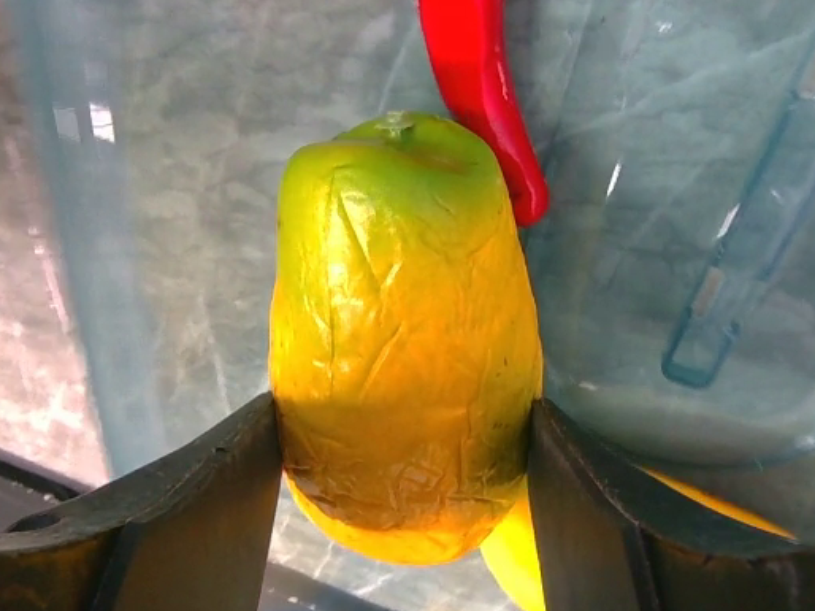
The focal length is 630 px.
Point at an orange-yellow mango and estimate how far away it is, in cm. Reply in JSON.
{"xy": [401, 353], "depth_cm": 11.8}
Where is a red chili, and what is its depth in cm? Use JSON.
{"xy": [474, 67], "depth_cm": 13.2}
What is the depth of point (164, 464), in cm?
9.9
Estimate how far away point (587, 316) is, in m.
0.175
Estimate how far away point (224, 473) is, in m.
0.104
